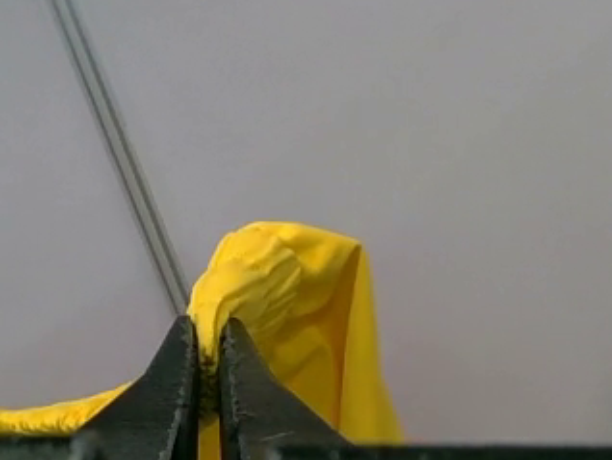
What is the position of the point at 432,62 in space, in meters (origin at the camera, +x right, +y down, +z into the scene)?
(0.125, -0.168, 0.781)

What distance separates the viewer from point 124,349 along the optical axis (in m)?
1.086

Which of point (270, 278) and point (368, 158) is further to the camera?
point (368, 158)

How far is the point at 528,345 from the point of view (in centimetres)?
86.3

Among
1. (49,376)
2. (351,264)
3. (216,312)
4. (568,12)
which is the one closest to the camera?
(216,312)

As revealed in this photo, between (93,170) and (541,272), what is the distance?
0.618 meters

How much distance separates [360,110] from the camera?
2.793 ft

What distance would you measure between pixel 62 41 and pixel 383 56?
0.495 meters

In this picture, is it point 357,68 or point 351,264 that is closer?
point 351,264

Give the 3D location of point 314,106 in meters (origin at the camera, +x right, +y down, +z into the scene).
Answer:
(0.009, -0.142, 0.885)

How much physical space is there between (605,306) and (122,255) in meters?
0.644

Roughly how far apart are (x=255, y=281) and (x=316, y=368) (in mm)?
39

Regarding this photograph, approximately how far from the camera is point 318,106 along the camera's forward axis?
88.1 cm

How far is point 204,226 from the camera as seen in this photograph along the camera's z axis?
108.5cm

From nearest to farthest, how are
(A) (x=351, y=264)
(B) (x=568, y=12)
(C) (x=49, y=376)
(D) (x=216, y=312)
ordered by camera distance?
(D) (x=216, y=312) < (A) (x=351, y=264) < (B) (x=568, y=12) < (C) (x=49, y=376)

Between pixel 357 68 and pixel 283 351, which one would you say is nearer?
pixel 283 351

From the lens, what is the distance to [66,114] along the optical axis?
41.01 inches

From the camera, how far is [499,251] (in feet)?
2.727

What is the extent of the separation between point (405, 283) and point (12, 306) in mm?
503

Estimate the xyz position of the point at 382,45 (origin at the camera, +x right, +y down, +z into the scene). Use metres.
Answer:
(0.078, -0.192, 0.802)

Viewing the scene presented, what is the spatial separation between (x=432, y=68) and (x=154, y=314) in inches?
22.76

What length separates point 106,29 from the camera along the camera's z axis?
1026 millimetres

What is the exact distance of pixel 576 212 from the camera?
766 mm
